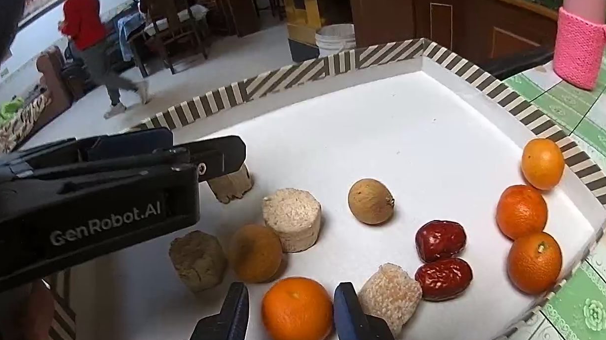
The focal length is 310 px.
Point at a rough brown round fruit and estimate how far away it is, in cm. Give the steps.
Pixel: (370, 201)
Edges: (359, 181), (382, 222)
Size in the image = √((382 - 359)² + (222 - 181)²) = 47 px
Real size ≈ 2.5 cm
Distance from the camera = focal length · real size / size in the image = 310 · 2.5 / 47 = 16.5 cm
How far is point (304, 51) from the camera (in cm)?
202.9
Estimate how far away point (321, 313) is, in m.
0.118
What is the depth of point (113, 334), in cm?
14.5
